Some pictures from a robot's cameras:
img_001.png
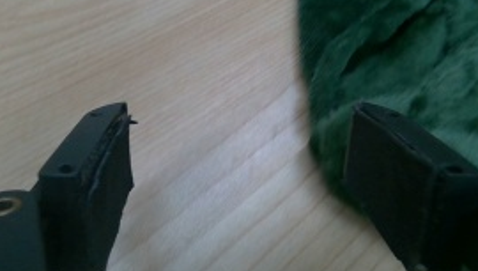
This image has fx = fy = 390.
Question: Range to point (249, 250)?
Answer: approx. 13.3 centimetres

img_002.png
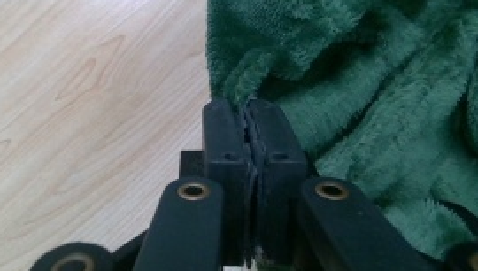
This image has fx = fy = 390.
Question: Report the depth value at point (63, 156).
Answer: approx. 22.0 centimetres

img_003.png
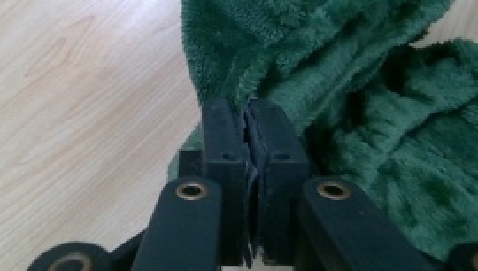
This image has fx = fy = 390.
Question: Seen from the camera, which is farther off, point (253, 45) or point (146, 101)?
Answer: point (146, 101)

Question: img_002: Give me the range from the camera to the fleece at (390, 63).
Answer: approx. 14.9 centimetres

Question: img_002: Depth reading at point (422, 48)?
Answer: approx. 15.4 centimetres

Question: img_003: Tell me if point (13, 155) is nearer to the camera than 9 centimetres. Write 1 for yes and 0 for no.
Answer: 0

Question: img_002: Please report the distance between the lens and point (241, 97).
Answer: approx. 11.3 centimetres

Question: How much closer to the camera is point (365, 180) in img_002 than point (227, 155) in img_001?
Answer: 2.2 centimetres

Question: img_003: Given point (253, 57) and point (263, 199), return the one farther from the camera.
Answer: point (253, 57)

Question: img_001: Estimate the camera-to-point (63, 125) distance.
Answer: approx. 14.0 centimetres

